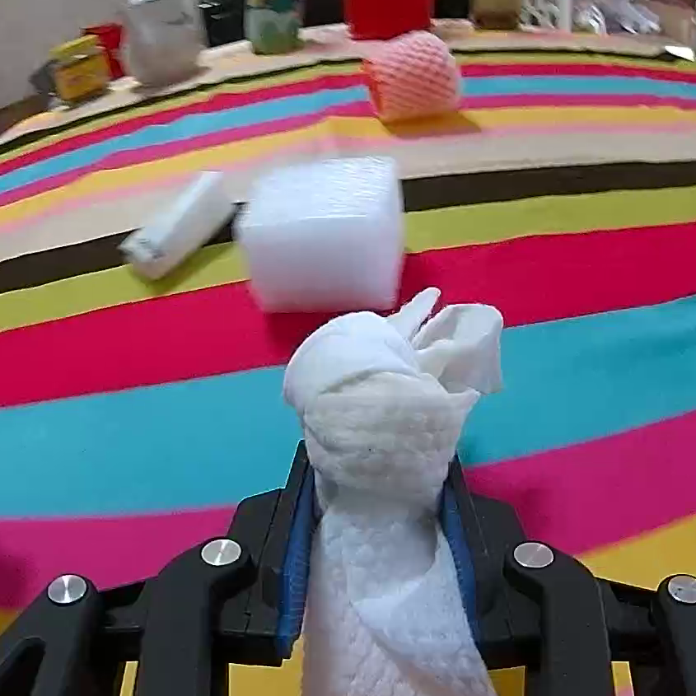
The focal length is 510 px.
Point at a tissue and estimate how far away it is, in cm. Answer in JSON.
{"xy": [320, 230], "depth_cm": 20.7}
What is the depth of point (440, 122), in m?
0.41
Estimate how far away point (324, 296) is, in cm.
22.9
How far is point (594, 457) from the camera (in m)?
0.17
